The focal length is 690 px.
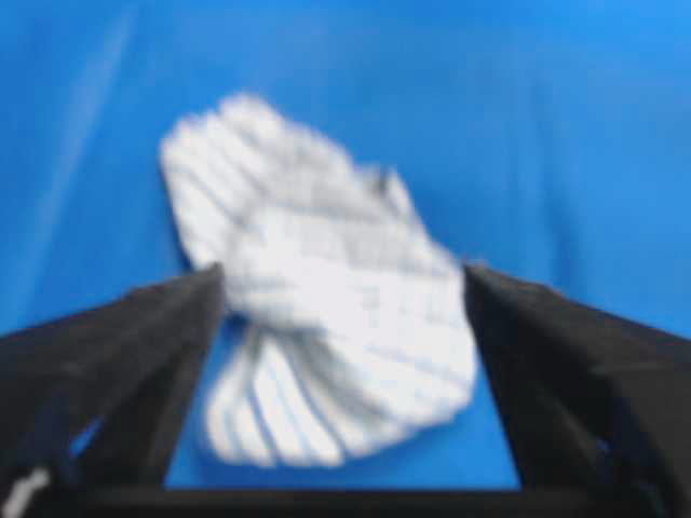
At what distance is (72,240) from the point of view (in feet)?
1.223

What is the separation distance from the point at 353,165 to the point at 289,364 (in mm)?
140

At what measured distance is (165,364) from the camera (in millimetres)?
141

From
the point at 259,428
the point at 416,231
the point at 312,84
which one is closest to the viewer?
the point at 259,428

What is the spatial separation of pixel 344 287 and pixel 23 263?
6.75 inches

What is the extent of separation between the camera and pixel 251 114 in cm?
41.8

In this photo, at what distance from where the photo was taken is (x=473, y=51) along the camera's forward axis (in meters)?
0.469

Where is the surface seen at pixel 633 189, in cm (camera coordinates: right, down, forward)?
(17.7, -3.8, 40.5)

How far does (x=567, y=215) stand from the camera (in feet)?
1.289

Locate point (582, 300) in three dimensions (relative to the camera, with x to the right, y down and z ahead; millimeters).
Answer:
(131, 24, 362)

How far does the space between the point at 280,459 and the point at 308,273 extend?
0.299 ft

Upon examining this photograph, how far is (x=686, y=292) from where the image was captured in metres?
0.367

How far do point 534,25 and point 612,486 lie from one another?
1.496 ft

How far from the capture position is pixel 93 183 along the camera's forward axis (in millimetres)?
395

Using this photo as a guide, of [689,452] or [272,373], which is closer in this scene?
[689,452]

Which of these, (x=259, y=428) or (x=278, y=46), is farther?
(x=278, y=46)

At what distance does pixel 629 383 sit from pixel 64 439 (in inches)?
2.96

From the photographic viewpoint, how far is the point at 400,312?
33.9 cm

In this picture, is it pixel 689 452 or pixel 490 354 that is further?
pixel 490 354

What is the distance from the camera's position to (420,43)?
47.2 cm

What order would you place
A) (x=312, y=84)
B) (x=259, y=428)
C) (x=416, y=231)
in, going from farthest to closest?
1. (x=312, y=84)
2. (x=416, y=231)
3. (x=259, y=428)

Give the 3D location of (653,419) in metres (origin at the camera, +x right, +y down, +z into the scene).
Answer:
(0.041, 0.021, 0.087)

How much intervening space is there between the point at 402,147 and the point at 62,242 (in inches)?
7.99
